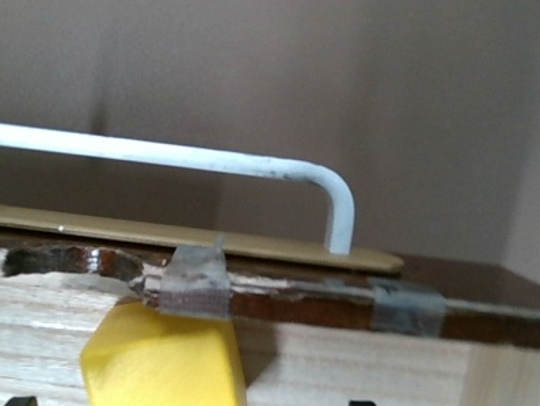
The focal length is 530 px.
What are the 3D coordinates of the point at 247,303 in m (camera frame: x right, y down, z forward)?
(-0.007, 0.029, 0.150)

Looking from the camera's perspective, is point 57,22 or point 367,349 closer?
point 367,349

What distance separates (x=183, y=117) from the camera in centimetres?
32.4

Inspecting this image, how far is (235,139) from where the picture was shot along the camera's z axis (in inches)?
12.93

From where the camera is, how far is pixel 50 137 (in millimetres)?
176

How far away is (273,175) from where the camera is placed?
0.18m

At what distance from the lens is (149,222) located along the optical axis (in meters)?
0.34

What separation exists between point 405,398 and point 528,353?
0.06 m

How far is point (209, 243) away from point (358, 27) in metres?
0.20

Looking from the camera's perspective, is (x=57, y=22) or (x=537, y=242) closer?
(x=57, y=22)

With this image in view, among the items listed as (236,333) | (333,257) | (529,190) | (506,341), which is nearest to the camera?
(506,341)

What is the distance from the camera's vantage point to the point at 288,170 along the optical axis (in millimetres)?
177

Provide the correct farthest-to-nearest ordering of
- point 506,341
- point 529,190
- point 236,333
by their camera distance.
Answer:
point 529,190 → point 236,333 → point 506,341

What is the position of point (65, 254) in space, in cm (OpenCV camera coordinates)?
(-6.5, 1.6, 16.2)

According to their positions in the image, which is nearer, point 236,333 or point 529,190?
point 236,333

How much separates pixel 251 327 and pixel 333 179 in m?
0.08

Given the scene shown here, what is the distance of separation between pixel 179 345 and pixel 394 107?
0.22m

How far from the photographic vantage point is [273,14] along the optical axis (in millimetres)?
316

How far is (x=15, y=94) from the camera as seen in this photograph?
317 mm

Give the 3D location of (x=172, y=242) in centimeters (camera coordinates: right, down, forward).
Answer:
(-3.3, 1.3, 17.3)

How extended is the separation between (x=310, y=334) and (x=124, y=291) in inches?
3.46

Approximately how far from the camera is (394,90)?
1.077ft

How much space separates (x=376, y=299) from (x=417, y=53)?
0.708 feet
